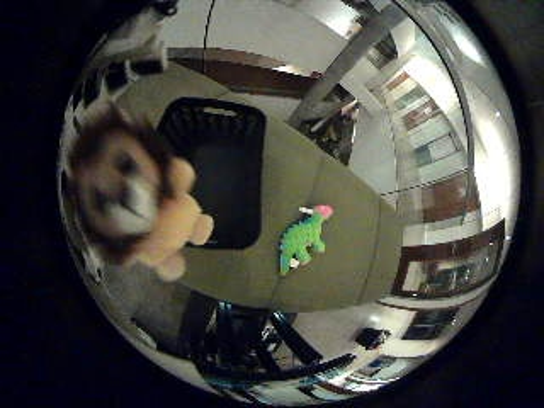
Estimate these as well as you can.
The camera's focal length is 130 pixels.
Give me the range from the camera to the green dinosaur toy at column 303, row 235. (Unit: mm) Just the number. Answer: 401
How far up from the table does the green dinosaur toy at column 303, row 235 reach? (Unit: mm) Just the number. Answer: 65
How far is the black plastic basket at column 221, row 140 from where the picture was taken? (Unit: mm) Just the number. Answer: 428
